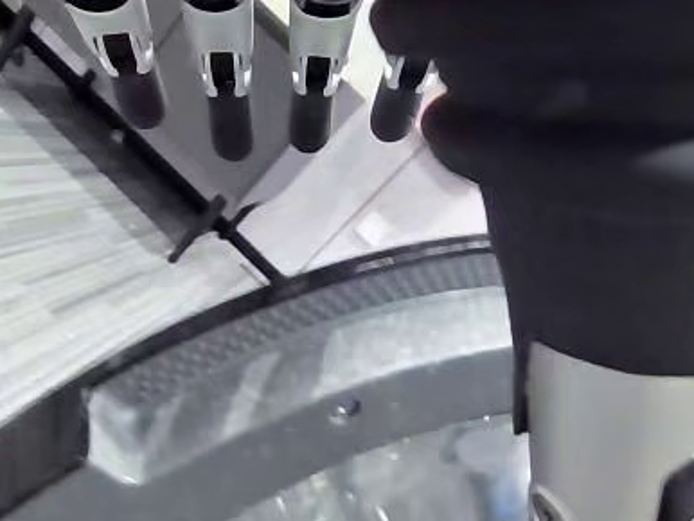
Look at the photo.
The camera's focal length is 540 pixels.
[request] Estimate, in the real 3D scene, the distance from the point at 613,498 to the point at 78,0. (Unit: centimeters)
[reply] 12.5 cm.
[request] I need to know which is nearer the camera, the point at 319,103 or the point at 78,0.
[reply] The point at 78,0.
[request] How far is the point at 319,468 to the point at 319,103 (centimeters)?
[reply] 9.6 cm.
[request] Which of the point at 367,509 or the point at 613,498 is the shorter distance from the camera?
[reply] The point at 613,498.
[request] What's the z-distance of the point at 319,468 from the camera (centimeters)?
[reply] 13.9 cm.
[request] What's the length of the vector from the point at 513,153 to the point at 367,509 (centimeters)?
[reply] 15.3 cm.
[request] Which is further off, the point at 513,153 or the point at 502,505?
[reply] The point at 502,505.
